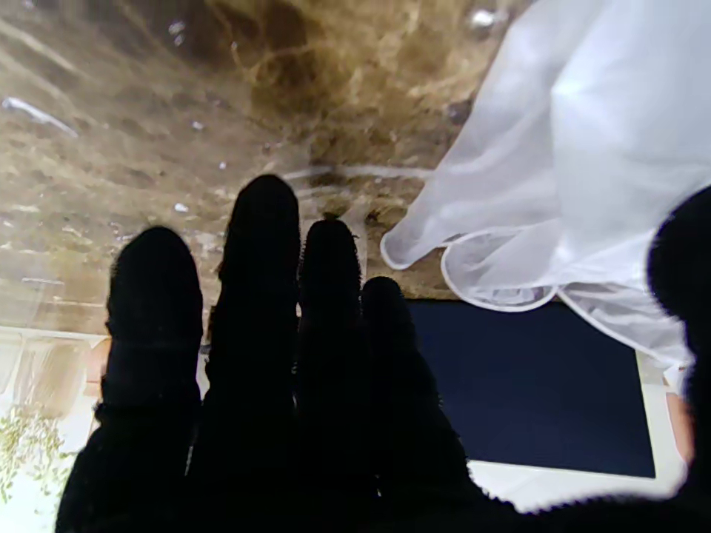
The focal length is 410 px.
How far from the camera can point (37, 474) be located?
45.8 centimetres

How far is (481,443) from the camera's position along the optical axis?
186mm

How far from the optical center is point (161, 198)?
0.426ft

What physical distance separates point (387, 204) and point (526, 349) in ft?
0.39

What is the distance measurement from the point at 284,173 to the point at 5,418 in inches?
23.14

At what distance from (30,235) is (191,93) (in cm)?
13.8

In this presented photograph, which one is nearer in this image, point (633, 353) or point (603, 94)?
point (603, 94)

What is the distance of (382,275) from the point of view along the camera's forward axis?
0.18 metres

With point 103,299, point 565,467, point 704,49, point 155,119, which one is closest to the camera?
point 704,49

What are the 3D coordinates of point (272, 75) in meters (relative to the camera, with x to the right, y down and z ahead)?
(-0.017, -0.039, 0.080)

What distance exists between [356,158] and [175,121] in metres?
0.04

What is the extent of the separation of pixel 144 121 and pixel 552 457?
0.653 ft

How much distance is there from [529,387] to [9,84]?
0.21 m

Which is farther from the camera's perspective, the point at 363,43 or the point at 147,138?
the point at 147,138

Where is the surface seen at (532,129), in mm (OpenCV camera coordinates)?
(38, -29, 88)

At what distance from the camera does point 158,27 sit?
0.232 feet

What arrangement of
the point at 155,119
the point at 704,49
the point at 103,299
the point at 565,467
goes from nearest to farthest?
the point at 704,49, the point at 155,119, the point at 565,467, the point at 103,299

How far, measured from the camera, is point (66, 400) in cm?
48.8

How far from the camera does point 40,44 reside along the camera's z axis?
7.4 centimetres

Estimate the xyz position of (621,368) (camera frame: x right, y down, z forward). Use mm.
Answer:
(122, 47, 192)

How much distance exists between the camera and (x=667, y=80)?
0.08m

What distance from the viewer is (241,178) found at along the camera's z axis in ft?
0.38

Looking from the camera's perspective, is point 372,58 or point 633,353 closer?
point 372,58
